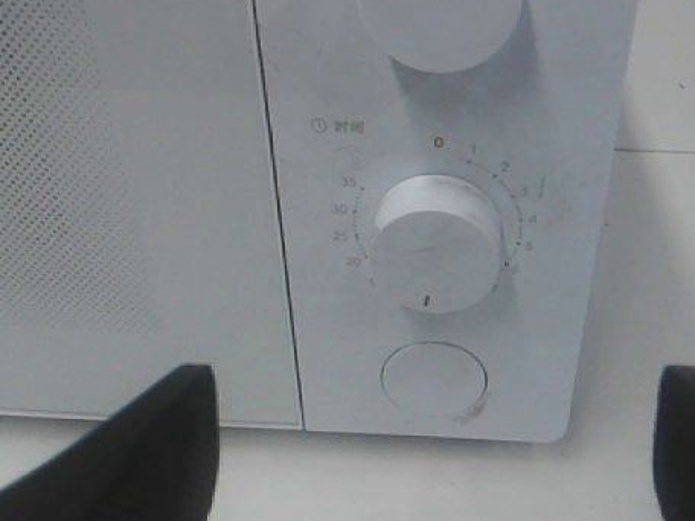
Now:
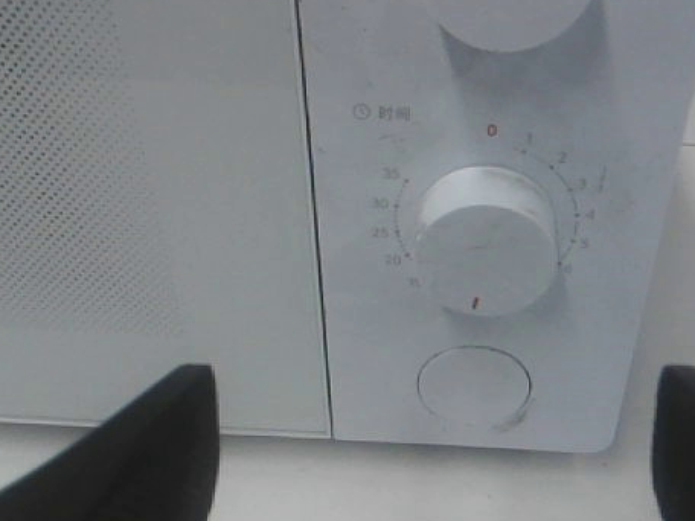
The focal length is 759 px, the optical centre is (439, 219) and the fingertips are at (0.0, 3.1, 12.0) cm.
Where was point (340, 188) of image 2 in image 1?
[302, 194]
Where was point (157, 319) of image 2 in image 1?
[138, 316]
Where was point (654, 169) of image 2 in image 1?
[588, 178]
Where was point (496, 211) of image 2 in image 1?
[442, 216]
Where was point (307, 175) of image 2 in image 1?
[271, 183]
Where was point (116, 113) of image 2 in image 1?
[93, 120]
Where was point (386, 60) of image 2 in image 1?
[339, 78]
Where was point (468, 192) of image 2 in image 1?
[417, 199]
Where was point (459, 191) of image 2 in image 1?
[409, 198]
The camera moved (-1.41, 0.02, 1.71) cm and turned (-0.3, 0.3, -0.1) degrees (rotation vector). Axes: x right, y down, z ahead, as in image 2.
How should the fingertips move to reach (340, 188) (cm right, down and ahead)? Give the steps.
Same point in image 1: (302, 194)
Lens distortion: small
Without the rotation = (302, 194) rotated by (0.3, -0.3, 0.1) degrees = (298, 190)
Disparity in x = 298 − 340 = -42 px
Pixels from centre = 298 − 439 = -141 px
Depth = (focal length × move right − pixels from centre × move ahead) ÷ disparity = (759 × (-1.41) − (-141) × 1.71) ÷ (-42) = (-1070.19 − (-241.11)) ÷ (-42) = -829.08 ÷ (-42) = 19.7 cm
Right of the camera = (x − centre x) × depth ÷ focal length = (340 − 439) × 19.7 ÷ 759 = -2.6 cm
Down from the camera = (y − centre y) × depth ÷ focal length = (188 − 219) × 19.7 ÷ 759 = -0.8 cm
From the fingertips = (right, down, depth) − fingertips = (-2.6, -0.8, 19.7) − (0.0, 3.1, 12.0) = (-2.6, -3.9, 7.7) cm
If I closed now, would that point be between the fingertips? no
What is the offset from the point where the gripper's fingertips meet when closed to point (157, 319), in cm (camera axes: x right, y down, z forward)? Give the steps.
Same point in image 1: (138, 316)
Lens distortion: small
Without the rotation = (138, 316) rotated by (0.3, -0.3, 0.1) degrees = (133, 312)
Disparity in x = 133 − 157 = -24 px
Pixels from centre = 133 − 439 = -306 px
Depth = (focal length × move right − pixels from centre × move ahead) ÷ disparity = (759 × (-1.41) − (-306) × 1.71) ÷ (-24) = (-1070.19 − (-523.26)) ÷ (-24) = -546.93 ÷ (-24) = 22.8 cm
Right of the camera = (x − centre x) × depth ÷ focal length = (157 − 439) × 22.8 ÷ 759 = -8.5 cm
Down from the camera = (y − centre y) × depth ÷ focal length = (319 − 219) × 22.8 ÷ 759 = 3.0 cm
From the fingertips = (right, down, depth) − fingertips = (-8.5, 3.0, 22.8) − (0.0, 3.1, 12.0) = (-8.5, -0.1, 10.8) cm
If I closed now, would that point be between the fingertips? no
